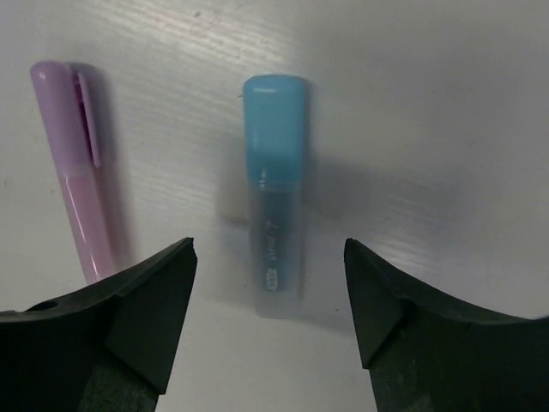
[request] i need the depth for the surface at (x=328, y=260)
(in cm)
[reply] About 16.9 cm.
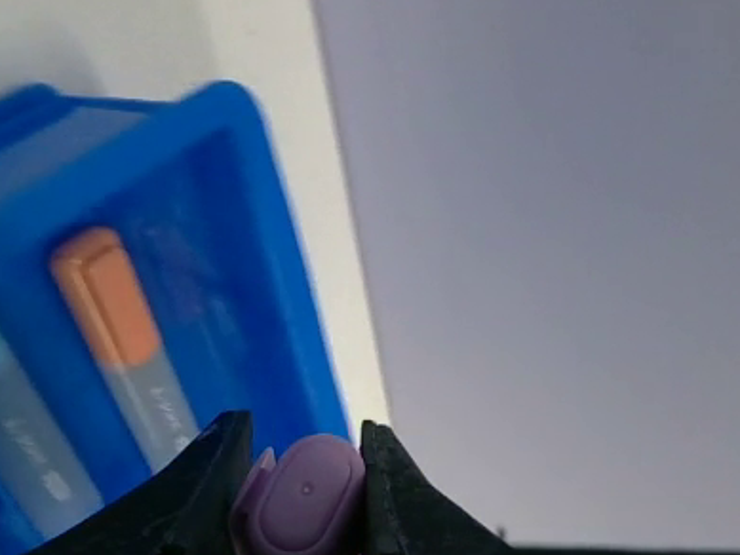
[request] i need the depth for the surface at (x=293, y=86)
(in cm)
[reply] About 30.6 cm.
